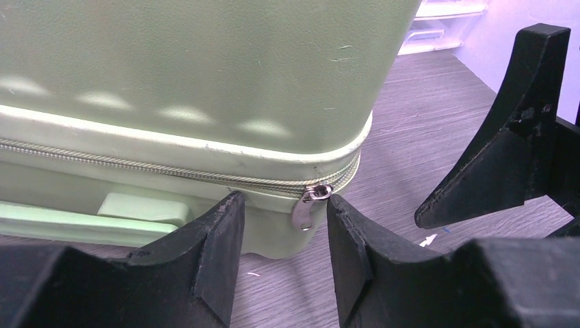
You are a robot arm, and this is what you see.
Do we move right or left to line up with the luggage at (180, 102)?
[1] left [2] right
1
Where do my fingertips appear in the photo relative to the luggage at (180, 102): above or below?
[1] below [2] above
1
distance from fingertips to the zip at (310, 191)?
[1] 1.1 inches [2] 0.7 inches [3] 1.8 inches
2
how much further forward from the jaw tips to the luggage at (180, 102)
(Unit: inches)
0.2 inches
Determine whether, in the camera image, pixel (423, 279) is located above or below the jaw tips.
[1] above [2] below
2
